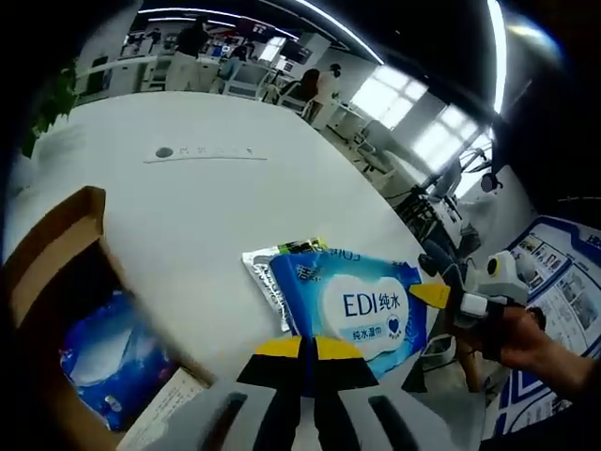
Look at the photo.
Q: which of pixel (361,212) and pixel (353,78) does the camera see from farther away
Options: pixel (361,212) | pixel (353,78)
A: pixel (353,78)
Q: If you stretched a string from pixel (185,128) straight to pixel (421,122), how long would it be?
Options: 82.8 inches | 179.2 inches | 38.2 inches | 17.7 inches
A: 179.2 inches
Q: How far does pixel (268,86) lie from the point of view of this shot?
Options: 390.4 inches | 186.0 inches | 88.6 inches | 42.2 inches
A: 88.6 inches
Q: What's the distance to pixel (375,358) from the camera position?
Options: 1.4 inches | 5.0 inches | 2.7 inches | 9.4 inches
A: 5.0 inches
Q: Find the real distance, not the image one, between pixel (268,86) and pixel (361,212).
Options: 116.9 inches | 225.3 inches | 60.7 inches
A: 116.9 inches
